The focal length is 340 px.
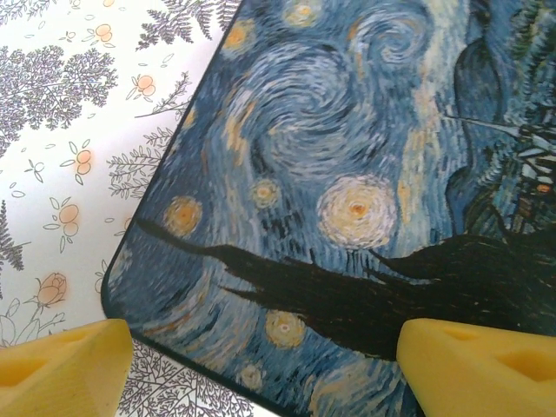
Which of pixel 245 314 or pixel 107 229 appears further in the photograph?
pixel 107 229

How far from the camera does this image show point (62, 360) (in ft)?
0.22

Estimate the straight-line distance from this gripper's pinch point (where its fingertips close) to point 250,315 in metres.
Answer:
0.01

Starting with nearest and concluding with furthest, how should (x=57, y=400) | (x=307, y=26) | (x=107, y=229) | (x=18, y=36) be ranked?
(x=57, y=400) → (x=307, y=26) → (x=107, y=229) → (x=18, y=36)

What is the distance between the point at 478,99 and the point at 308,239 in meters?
0.07

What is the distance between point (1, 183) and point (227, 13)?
0.18 meters

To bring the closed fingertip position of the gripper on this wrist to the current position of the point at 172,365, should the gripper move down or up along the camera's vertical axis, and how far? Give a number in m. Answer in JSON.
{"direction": "down", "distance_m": 0.045}

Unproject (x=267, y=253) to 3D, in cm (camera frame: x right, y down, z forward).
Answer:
(-0.4, 1.4, 10.6)

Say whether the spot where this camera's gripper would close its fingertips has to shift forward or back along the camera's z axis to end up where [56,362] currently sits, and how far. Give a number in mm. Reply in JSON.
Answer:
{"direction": "back", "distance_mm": 26}

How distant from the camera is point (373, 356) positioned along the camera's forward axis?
0.09 metres

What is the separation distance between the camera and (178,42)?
223 millimetres

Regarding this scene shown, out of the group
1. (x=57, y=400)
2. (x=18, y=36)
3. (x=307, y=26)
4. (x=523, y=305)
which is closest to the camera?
(x=57, y=400)

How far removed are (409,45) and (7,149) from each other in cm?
25.1

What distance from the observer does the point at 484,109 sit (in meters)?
0.10

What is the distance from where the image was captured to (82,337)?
79mm

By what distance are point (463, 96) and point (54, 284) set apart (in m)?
0.22

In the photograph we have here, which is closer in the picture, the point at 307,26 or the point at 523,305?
the point at 523,305

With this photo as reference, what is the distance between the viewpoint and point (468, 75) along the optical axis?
10.8cm

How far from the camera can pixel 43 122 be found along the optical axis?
0.22 metres

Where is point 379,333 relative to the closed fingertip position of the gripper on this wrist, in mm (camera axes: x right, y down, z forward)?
(26, 1, 1)

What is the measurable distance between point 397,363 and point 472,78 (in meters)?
0.09

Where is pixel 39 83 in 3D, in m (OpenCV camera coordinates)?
(-0.168, -0.087, 0.233)

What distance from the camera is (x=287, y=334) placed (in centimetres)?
9.8

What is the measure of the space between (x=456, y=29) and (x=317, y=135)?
0.06 metres

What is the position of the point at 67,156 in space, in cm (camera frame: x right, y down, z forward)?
(-13.6, -3.3, 21.4)

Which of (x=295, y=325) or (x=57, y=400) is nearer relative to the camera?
(x=57, y=400)

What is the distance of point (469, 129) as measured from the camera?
0.10 meters
